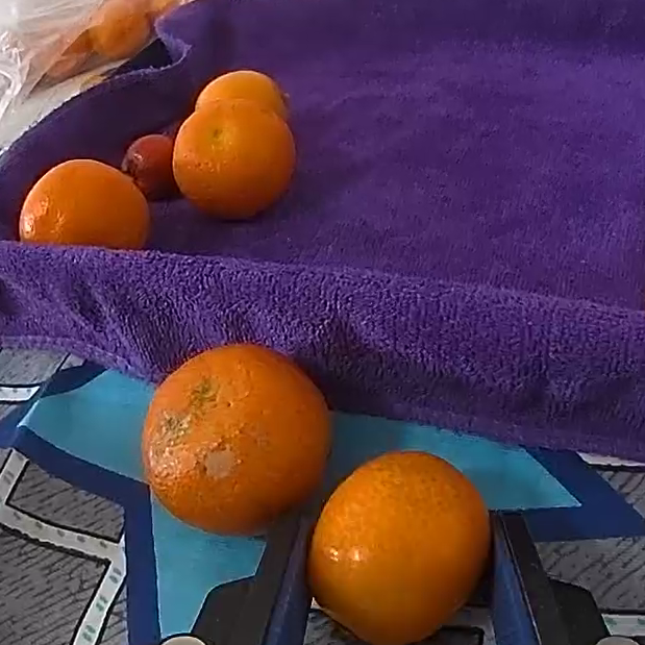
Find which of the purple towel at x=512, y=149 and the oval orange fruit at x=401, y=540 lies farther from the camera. the purple towel
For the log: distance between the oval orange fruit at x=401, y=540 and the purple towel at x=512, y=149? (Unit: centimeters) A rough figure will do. about 15 centimeters
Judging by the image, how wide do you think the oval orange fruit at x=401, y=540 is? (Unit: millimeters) about 30 millimeters
